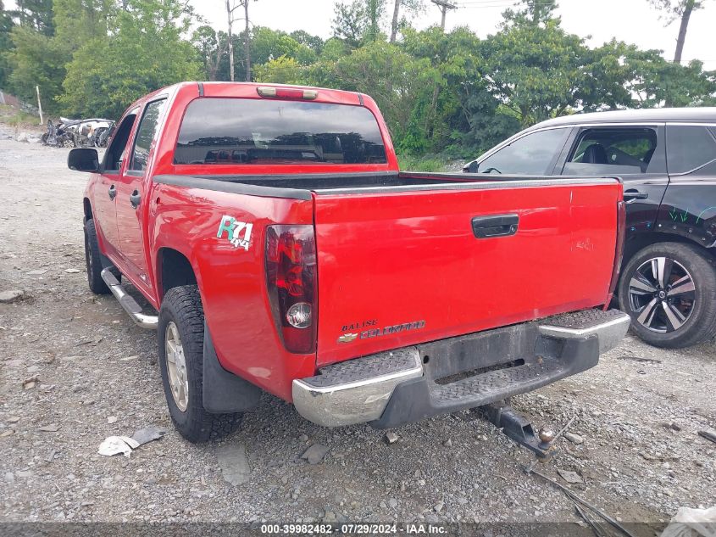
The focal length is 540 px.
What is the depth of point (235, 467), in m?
2.887
